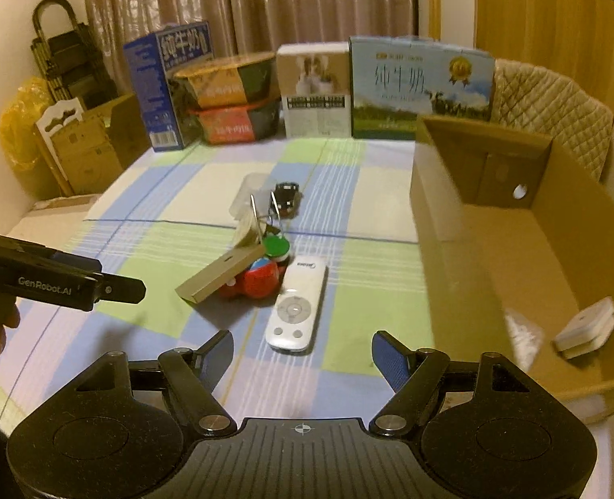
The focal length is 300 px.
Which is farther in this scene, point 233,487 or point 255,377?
point 255,377

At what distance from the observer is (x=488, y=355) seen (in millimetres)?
79

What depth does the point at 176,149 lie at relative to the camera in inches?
23.99

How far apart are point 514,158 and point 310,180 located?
311 mm

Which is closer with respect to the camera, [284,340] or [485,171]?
[284,340]

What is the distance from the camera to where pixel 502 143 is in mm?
317

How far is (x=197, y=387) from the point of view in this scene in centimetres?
6.9

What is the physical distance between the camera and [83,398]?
0.052m

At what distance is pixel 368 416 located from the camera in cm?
21.2

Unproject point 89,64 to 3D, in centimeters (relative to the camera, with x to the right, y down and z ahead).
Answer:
(-138.0, -121.6, 127.3)

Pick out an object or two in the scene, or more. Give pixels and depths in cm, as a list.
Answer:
- remote [297, 303]: 28.4 cm
- red toy [259, 281]: 28.5 cm
- cardboard box [444, 211]: 23.1 cm
- green cap [275, 245]: 32.4 cm
- tan box [219, 277]: 27.0 cm

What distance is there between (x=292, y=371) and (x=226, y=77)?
19.30 inches

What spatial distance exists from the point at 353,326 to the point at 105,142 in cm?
122.5

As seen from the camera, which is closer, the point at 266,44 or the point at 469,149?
the point at 469,149

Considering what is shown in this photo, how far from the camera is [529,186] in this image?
35.2 cm

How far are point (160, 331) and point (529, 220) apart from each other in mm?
511

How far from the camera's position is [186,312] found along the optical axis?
0.995ft

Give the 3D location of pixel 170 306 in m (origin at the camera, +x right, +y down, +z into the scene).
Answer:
(-0.153, 0.062, 0.310)
